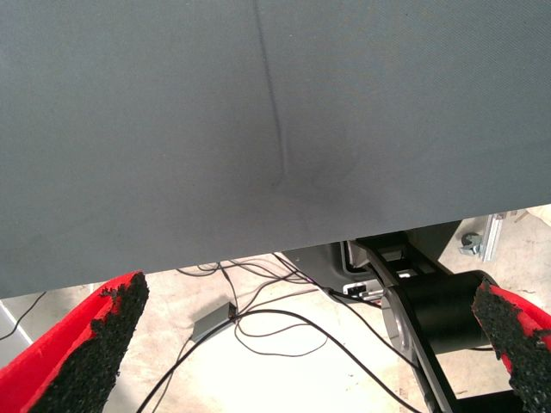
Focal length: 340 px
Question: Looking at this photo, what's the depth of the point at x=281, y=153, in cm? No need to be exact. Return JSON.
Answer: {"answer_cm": 25}

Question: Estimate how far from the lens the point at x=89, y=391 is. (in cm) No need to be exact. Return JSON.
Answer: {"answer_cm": 7}

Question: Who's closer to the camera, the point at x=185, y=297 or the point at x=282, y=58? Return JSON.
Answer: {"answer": "point at x=282, y=58"}

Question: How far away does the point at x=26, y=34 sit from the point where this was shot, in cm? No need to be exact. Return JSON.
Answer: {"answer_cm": 20}

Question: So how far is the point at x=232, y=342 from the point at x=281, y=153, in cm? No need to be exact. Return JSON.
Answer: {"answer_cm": 150}

